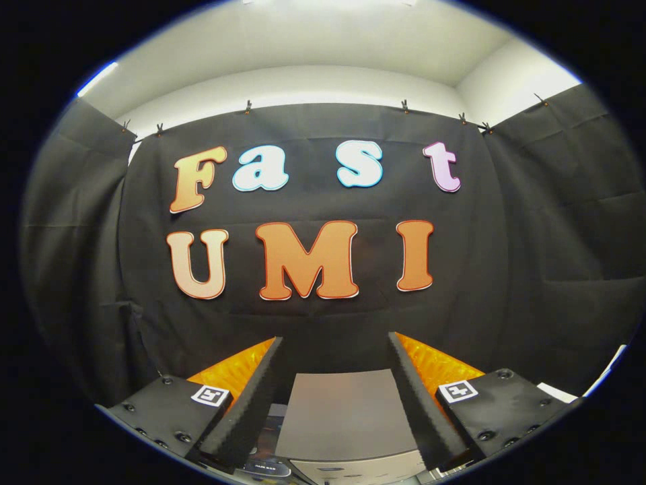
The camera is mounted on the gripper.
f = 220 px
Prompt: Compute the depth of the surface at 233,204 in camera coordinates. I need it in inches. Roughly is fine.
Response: Its depth is about 32 inches.

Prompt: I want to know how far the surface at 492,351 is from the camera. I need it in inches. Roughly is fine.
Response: I'd estimate 27 inches.

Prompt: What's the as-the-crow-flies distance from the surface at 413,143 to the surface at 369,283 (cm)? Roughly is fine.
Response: Somewhere around 72 centimetres.

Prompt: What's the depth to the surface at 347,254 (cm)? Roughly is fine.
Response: Around 76 centimetres.

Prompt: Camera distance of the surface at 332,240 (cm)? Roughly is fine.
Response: 77 centimetres, roughly.

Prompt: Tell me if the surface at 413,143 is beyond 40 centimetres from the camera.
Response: Yes.

